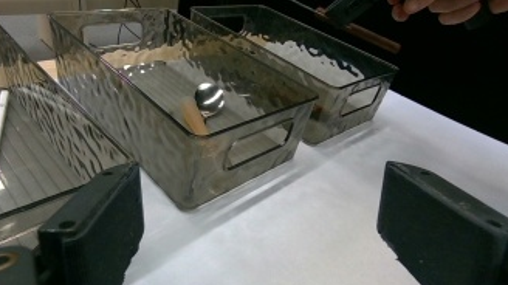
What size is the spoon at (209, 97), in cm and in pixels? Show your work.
Physical size ≈ 3.7 cm
Opposite edges: (204, 83), (215, 113)
Size in the image = √((215 − 204)² + (113 − 83)²) = 32 px
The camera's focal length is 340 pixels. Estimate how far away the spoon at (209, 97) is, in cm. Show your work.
Distance from the camera = focal length × physical size ÷ size in the image = 340 × 3.7 ÷ 32 = 39.3 cm
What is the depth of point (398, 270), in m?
0.27
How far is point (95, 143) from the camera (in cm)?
22.7
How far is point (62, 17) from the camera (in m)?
0.36
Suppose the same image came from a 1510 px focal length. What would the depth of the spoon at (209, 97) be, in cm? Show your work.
Distance from the camera = focal length × physical size ÷ size in the image = 1510 × 3.7 ÷ 32 = 174.6 cm
